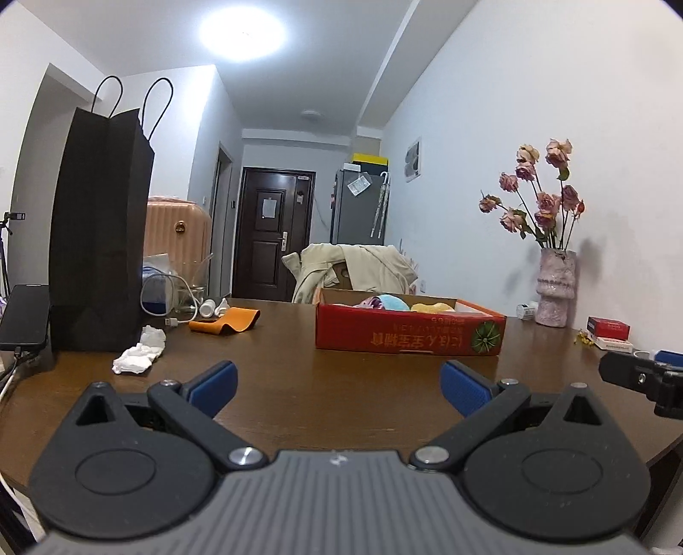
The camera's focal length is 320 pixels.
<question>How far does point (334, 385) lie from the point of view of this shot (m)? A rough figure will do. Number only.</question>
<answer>0.35</answer>
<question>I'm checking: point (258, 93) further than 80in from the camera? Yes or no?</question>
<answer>Yes</answer>
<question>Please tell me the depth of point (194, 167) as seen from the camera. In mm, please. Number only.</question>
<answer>2669</answer>
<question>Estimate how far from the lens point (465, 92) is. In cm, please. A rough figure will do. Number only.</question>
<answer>156</answer>
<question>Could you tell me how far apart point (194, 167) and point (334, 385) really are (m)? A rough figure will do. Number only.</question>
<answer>2.97</answer>
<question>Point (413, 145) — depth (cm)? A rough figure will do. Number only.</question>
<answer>248</answer>
